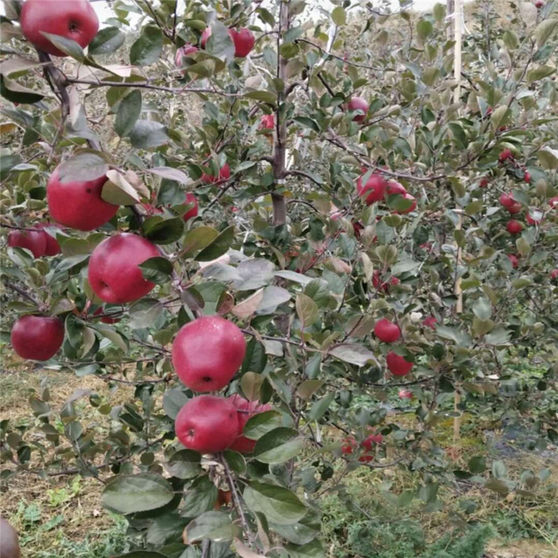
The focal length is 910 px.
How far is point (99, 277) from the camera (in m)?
0.943
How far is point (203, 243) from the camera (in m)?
0.977
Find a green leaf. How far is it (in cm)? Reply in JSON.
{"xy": [137, 493], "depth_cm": 97.2}
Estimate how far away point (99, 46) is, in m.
0.958
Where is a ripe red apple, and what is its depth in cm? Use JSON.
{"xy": [208, 353], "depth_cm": 92.6}
